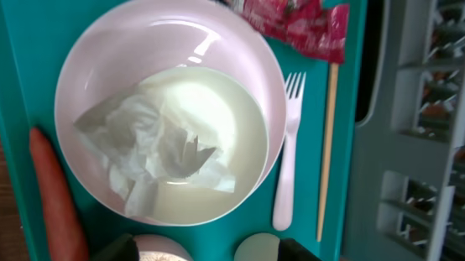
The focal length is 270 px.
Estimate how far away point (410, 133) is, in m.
0.214
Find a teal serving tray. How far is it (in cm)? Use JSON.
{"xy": [27, 30], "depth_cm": 19.9}
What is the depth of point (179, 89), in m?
0.222
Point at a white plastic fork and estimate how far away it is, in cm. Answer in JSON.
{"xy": [283, 212], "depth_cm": 27.9}
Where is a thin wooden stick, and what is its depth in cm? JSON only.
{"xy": [333, 76], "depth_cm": 25.4}
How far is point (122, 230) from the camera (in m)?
0.257
